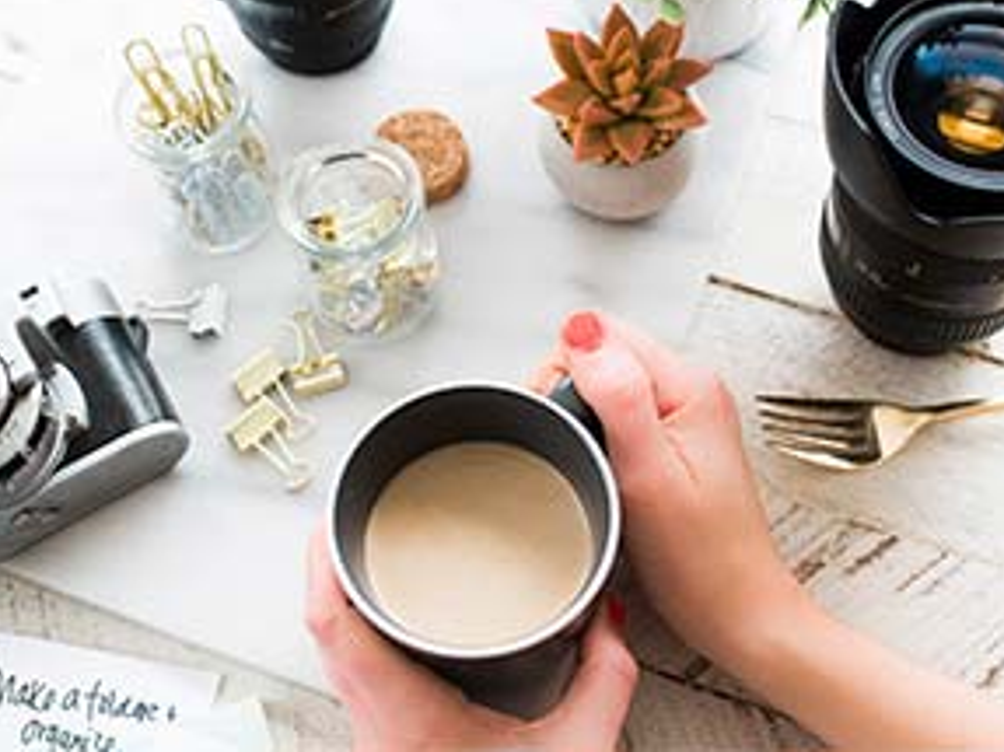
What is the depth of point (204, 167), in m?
0.886
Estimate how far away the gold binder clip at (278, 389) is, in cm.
84.4
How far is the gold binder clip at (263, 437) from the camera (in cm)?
83.2
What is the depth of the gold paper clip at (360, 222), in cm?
82.9
